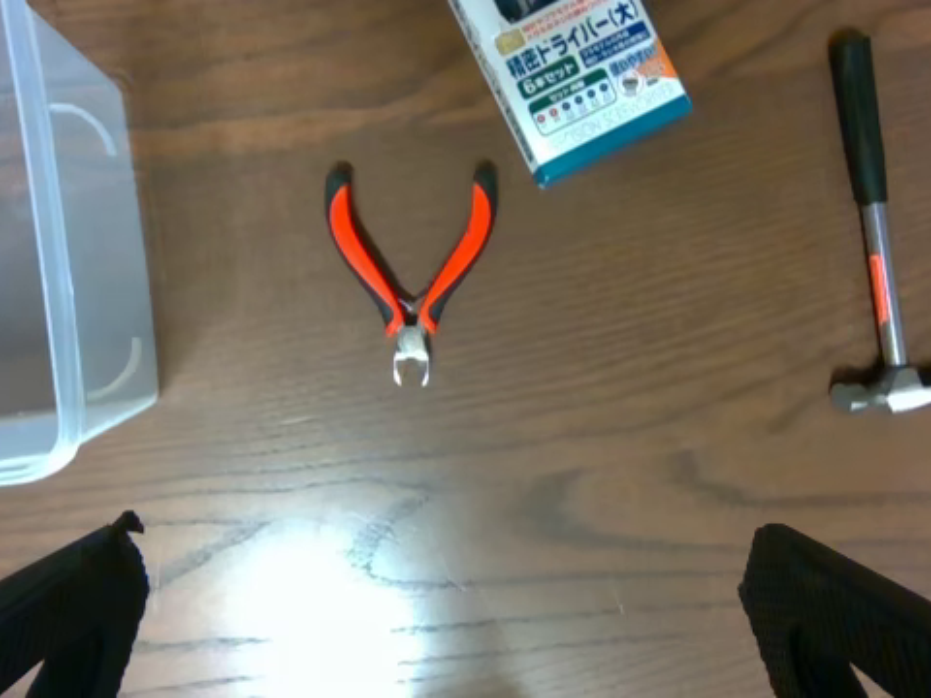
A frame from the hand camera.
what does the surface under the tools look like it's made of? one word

Wood

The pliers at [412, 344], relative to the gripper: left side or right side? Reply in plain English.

With the gripper as reference, the pliers at [412, 344] sits to the left.

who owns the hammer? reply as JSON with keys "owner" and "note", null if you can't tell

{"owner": null, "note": "can't tell who owns it from a photo"}

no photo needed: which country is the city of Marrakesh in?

Morocco

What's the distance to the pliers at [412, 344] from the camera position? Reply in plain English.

The camera sees the pliers at [412, 344] at a depth of 12.1 in.

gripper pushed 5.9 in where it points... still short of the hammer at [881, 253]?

Yes

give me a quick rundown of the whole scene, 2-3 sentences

A small pair of red and black pliers lies open with its jaws towards the gripper, and a hammer with a black grip is at the right edge. A box with Japanese text is partly in view at the top, and a translucent plastic bin is on the left. Two black gripper fingers show at the bottom corners.

